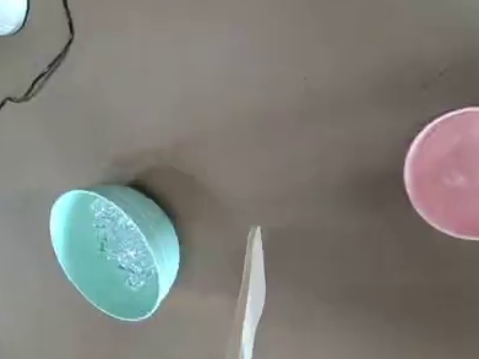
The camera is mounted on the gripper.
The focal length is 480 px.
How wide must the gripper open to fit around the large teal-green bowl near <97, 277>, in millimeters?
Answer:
Just about 191 mm.
